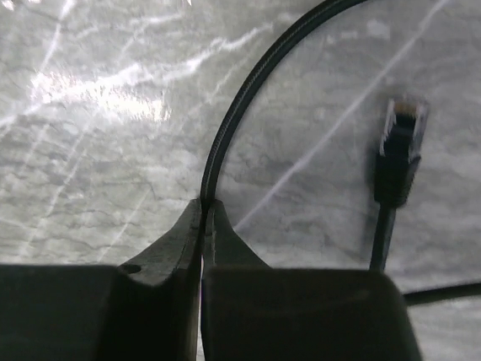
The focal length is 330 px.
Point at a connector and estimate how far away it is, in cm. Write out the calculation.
Position in the image: (399, 153)
Edge pixels: (389, 208), (408, 100)
Size in the image = sqrt((408 - 389)**2 + (208 - 100)**2) = 110 px
Real size ~ 4.2 cm
Distance from the camera = focal length * real size / size in the image = 330 * 4.2 / 110 = 12.6 cm
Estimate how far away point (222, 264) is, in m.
0.08
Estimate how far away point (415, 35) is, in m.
0.11
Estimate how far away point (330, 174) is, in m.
0.14
